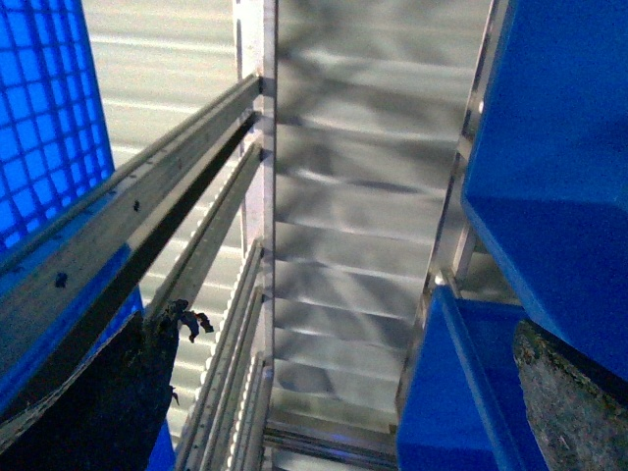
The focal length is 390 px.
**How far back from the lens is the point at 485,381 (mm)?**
352 millimeters

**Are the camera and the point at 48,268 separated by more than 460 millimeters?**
No

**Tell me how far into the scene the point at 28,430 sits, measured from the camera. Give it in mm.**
61 millimeters

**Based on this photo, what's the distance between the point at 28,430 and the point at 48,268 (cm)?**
18.9 centimeters

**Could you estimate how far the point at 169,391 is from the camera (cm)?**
9.1 centimeters

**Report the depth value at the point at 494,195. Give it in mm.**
418 millimeters

